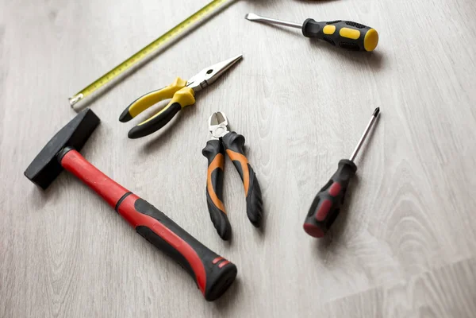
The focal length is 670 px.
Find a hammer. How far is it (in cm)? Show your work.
Location: (131, 207)
Edges: (50, 140), (228, 286)
Size in pixels = sqrt((228 - 50)^2 + (286 - 140)^2) = 230 px
Actual size: about 26.0 cm
Distance from the camera = focal length * actual size / size in pixels = 670 * 26.0 / 230 = 75.7 cm
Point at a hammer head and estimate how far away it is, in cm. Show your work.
Location: (57, 144)
Edges: (32, 181), (93, 113)
Size in pixels = sqrt((93 - 32)^2 + (181 - 113)^2) = 91 px
Actual size: about 11.5 cm
Distance from the camera = focal length * actual size / size in pixels = 670 * 11.5 / 91 = 84.7 cm
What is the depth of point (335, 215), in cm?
70.3
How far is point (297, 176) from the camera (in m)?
0.753
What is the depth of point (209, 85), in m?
0.850
